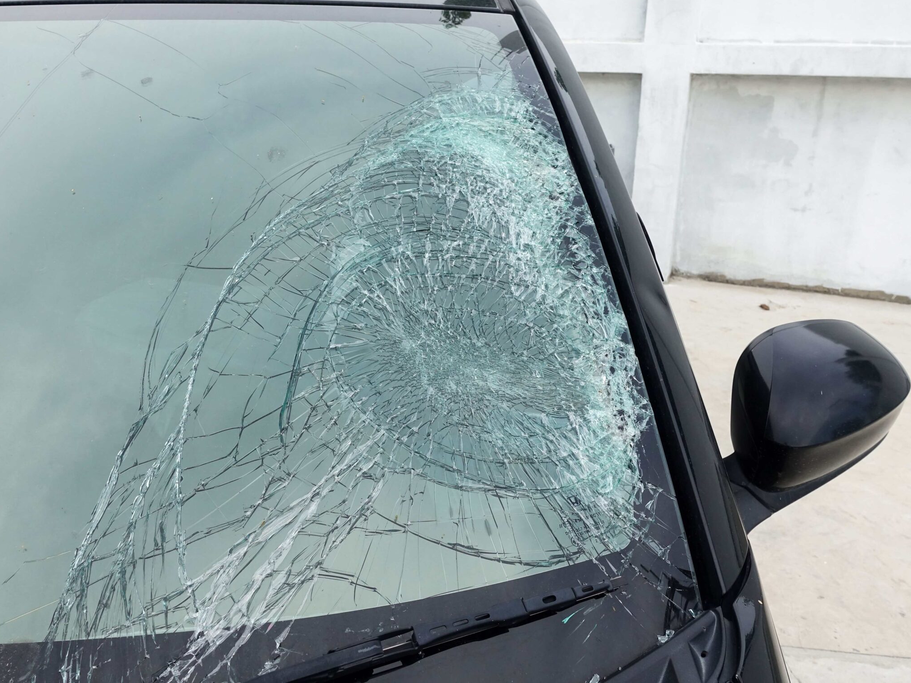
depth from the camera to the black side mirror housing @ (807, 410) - 101.2 centimeters.
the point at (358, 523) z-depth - 92.3 centimeters.
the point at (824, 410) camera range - 101.0 centimeters.
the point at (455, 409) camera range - 101.7 centimeters.
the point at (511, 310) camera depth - 109.0 centimeters.
